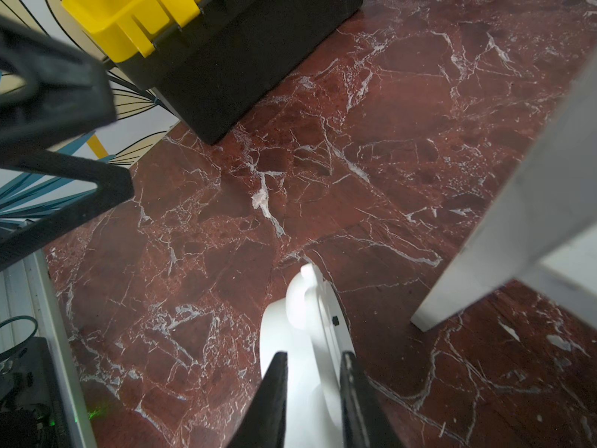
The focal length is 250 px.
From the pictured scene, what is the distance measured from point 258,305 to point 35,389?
0.234 metres

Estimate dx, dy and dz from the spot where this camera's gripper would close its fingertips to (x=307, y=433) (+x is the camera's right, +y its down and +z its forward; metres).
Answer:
(-0.001, 0.042, 0.023)

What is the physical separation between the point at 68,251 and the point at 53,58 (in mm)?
398

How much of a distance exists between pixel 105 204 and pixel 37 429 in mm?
240

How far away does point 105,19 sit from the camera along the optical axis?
0.726ft

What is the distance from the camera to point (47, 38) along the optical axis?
5.9 centimetres

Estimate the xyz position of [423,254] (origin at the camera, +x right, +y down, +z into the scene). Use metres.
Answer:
(0.109, 0.024, 0.213)

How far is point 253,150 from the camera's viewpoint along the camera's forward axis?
331mm

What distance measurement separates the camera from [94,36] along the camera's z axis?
22.7cm

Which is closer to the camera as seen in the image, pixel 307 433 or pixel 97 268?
pixel 307 433

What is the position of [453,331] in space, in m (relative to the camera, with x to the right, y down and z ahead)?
(0.117, 0.075, 0.184)

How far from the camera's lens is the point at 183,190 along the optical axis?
340 millimetres

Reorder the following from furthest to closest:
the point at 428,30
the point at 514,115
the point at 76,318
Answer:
the point at 428,30 > the point at 76,318 > the point at 514,115

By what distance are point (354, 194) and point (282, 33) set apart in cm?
22.7

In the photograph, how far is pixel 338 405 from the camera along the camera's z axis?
106 millimetres

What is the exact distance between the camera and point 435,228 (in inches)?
8.63

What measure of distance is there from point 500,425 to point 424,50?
367mm

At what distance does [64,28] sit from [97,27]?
186mm

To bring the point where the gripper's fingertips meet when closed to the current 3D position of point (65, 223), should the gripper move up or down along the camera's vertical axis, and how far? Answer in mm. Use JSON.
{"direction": "up", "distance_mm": 50}

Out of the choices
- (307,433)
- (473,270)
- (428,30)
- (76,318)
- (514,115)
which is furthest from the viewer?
(428,30)

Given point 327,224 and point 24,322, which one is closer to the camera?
point 327,224

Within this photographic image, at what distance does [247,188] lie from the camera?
0.307 m

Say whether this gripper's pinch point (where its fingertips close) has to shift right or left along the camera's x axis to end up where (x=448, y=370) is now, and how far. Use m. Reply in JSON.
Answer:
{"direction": "right", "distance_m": 0.102}

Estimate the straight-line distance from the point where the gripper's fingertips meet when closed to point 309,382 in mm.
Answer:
33

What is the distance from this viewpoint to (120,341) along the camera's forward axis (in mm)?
273

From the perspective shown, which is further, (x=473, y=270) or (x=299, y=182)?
(x=299, y=182)

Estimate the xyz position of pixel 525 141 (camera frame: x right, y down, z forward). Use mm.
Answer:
(216, -73, 226)
